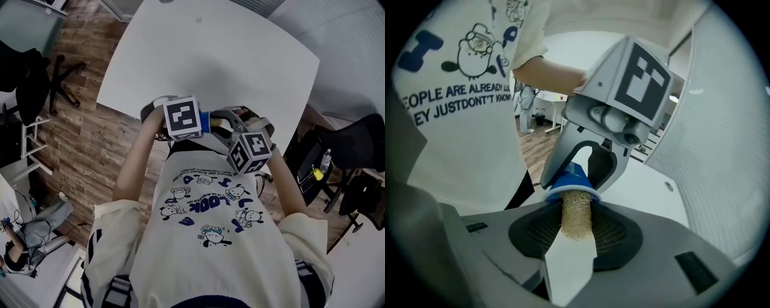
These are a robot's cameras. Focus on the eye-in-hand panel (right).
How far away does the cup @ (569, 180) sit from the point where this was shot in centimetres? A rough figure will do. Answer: about 10 centimeters
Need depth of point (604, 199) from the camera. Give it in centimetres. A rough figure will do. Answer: about 23 centimeters
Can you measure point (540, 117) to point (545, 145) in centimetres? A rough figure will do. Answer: about 93 centimeters
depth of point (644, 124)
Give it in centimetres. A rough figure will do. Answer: about 9 centimeters
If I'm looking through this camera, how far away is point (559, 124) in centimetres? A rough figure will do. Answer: about 219 centimeters
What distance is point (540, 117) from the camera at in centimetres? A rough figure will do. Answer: about 203 centimeters
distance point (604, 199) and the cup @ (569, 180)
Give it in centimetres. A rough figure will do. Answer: about 19 centimeters
